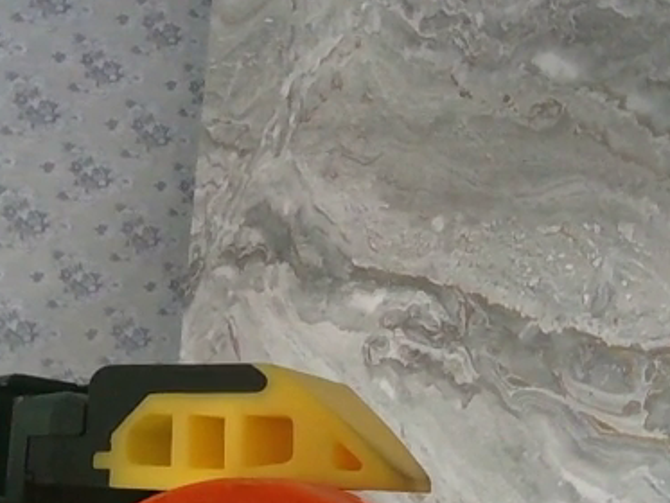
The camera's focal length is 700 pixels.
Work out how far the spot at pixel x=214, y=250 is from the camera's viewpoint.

About 69.6 cm.

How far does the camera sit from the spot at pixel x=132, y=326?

77.5 cm or so.

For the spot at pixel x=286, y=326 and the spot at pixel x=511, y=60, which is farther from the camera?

The spot at pixel x=286, y=326 lies farther out.

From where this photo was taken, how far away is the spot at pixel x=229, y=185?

About 69.0 cm.

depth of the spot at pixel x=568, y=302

38.2 cm or so.

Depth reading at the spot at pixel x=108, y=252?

Around 75.8 cm.

